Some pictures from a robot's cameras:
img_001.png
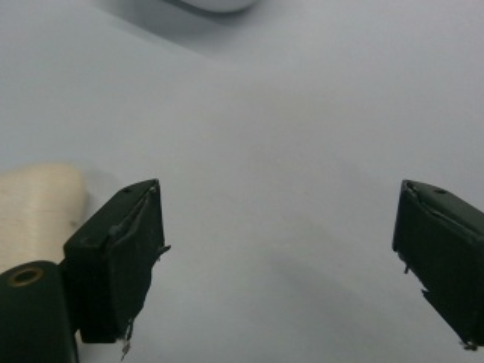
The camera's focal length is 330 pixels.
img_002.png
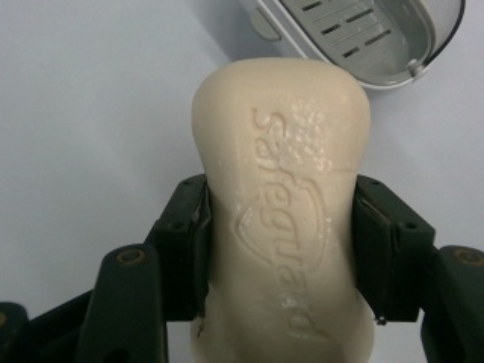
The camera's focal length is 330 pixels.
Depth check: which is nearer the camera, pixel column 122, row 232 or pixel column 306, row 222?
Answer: pixel column 306, row 222
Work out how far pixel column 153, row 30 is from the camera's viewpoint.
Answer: around 20.2 cm
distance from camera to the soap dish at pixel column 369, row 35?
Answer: around 18.3 cm
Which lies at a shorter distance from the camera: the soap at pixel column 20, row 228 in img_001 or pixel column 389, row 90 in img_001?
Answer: the soap at pixel column 20, row 228 in img_001
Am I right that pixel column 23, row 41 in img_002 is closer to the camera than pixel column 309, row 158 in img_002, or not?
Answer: no
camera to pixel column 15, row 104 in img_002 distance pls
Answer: around 18.7 cm
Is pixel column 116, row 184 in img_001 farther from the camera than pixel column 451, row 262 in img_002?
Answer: yes
